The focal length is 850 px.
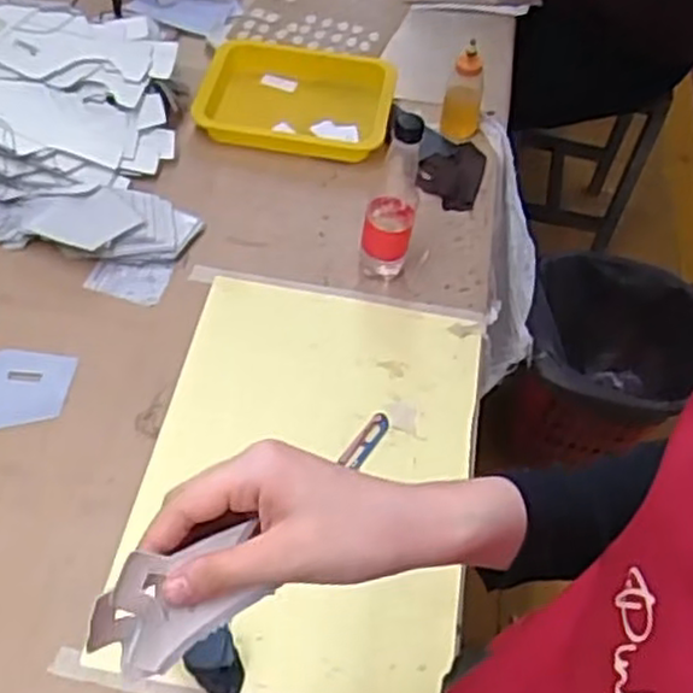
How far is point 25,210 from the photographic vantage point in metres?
0.979

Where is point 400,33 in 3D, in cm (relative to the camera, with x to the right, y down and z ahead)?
(8.6, -49.9, 133.5)

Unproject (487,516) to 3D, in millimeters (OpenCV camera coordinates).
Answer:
(66, 79, 400)

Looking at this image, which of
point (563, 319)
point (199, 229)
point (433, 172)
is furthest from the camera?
point (563, 319)

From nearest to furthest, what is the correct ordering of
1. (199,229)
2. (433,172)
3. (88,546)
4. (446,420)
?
(88,546) < (446,420) < (199,229) < (433,172)

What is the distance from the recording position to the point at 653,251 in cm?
215.1

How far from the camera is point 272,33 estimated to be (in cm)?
131.6

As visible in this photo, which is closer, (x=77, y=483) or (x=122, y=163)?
(x=77, y=483)

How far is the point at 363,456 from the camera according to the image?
0.849m

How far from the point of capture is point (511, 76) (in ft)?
4.257

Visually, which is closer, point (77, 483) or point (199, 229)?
point (77, 483)

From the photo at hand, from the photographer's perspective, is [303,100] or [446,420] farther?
[303,100]

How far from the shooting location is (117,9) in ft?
4.437

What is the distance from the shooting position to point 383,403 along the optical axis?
88.9cm

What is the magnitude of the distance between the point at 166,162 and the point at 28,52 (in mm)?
211

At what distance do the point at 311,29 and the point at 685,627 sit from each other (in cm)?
122.4

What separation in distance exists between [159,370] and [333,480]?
1.791 feet

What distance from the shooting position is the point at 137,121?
40.67 inches

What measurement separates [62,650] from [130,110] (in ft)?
2.049

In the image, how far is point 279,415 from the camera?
866 millimetres

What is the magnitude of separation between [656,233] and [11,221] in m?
1.674

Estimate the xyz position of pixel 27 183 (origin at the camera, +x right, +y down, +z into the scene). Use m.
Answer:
(-0.380, -0.194, 1.001)

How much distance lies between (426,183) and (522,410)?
0.616 metres
